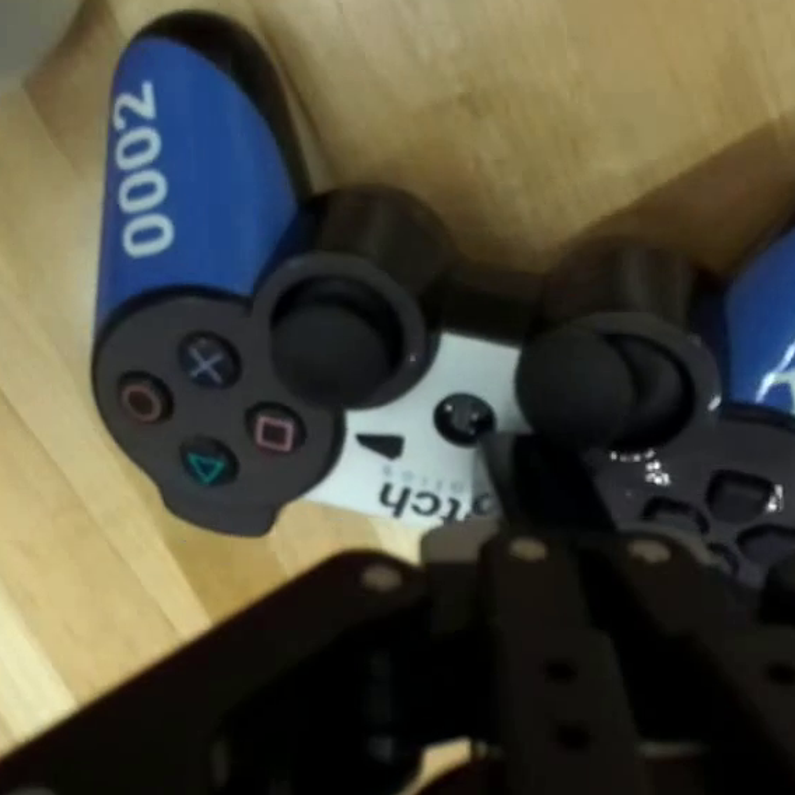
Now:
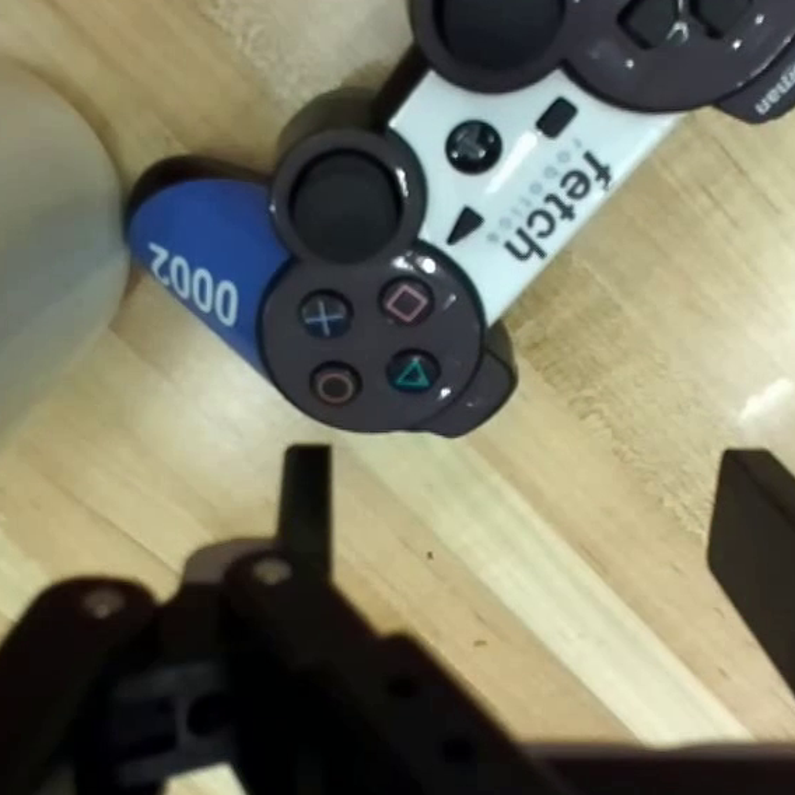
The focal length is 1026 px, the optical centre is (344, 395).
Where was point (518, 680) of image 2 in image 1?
hidden
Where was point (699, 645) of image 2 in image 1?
hidden
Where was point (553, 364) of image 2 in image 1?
hidden
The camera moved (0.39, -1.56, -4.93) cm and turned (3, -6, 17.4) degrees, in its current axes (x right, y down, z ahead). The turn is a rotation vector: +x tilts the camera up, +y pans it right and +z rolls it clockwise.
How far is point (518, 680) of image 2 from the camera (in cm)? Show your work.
In image 1: hidden, so can't triangulate
Estimated depth: about 30.0 cm
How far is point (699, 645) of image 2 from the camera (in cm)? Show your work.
In image 1: hidden, so can't triangulate
Estimated depth: about 28.3 cm
